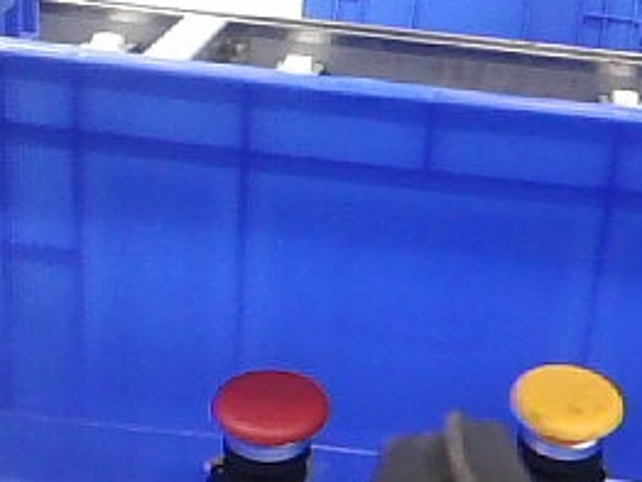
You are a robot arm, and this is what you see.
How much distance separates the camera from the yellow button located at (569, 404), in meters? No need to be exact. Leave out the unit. 0.41
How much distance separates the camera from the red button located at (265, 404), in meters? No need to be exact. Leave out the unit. 0.40
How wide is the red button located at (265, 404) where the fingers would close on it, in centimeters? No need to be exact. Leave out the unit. 4
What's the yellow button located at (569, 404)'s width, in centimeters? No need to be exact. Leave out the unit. 4
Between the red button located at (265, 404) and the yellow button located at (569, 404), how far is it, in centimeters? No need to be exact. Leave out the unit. 10
